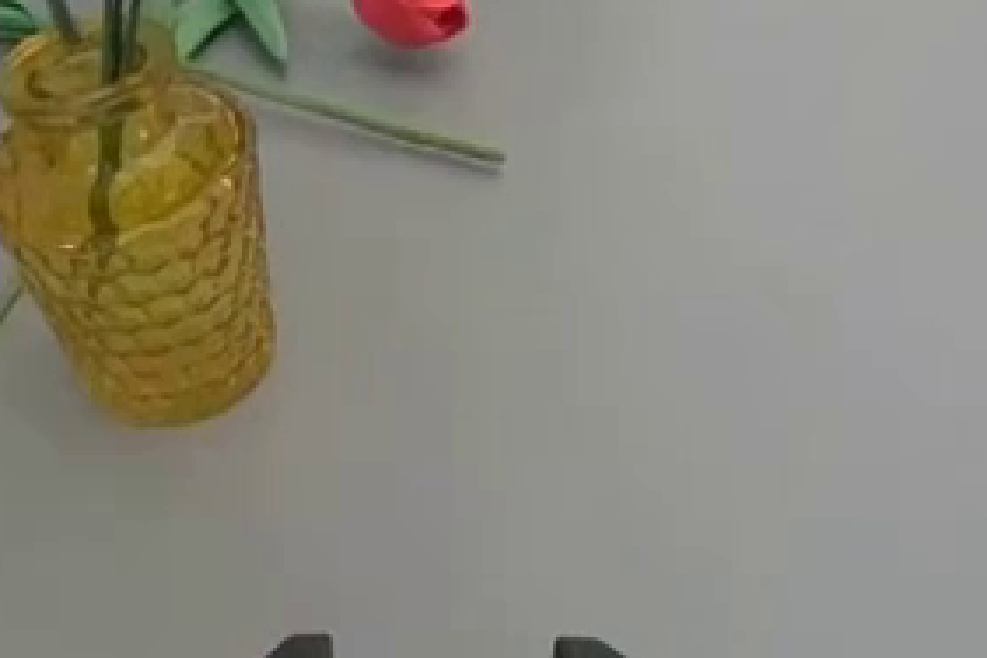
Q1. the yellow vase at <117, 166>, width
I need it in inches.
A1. around 2.6 inches

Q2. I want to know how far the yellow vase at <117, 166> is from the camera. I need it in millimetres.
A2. around 272 millimetres

